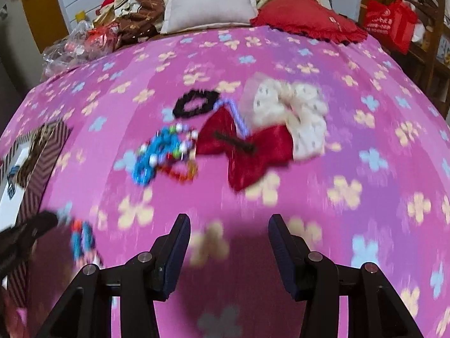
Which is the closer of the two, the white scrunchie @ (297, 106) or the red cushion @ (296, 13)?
the white scrunchie

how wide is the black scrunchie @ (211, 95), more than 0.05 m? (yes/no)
yes

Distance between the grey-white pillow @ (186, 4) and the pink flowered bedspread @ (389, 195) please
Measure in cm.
91 cm

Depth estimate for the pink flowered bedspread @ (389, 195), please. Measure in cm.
17 cm

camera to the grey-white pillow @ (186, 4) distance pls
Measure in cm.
59 cm

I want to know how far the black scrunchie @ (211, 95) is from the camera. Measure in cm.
26 cm

